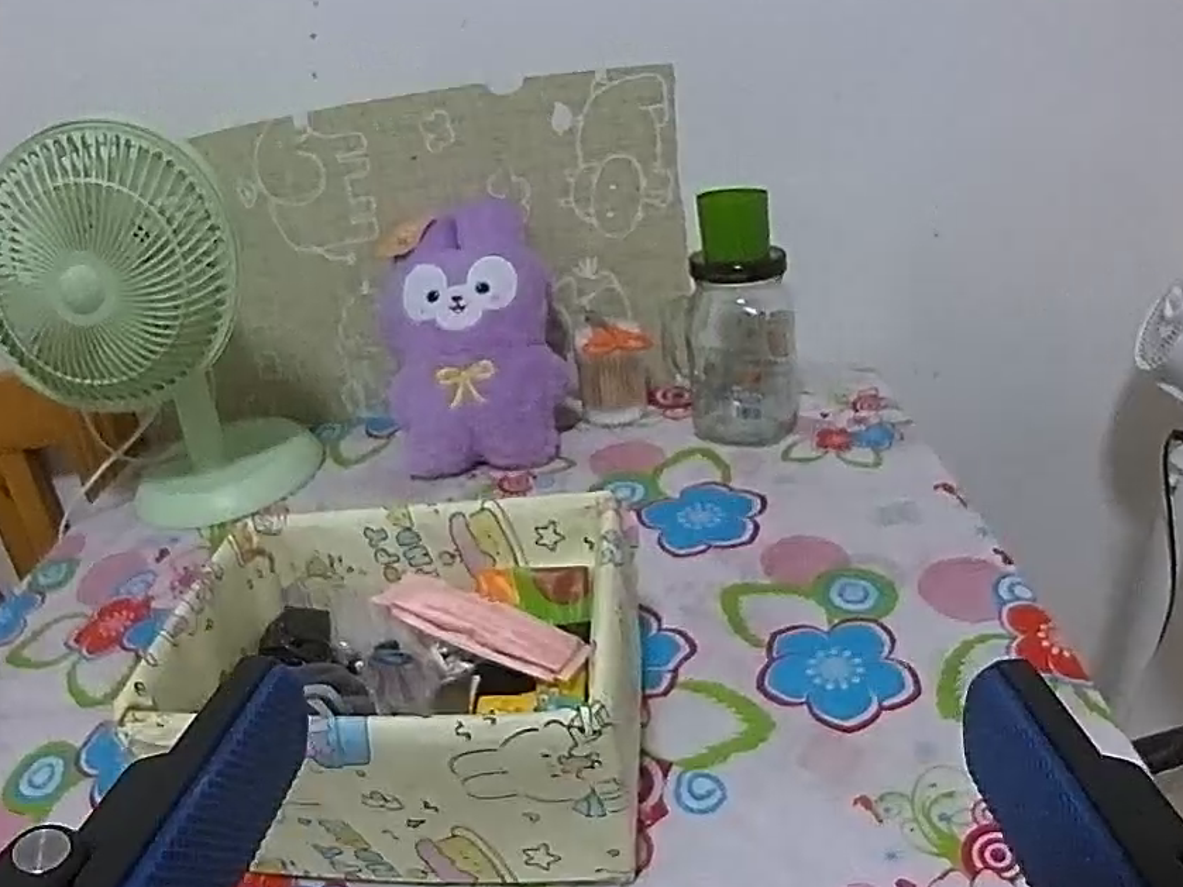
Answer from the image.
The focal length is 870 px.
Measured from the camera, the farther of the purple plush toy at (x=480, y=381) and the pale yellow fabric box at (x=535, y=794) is the purple plush toy.
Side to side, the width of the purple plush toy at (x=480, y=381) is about 4.9 inches.
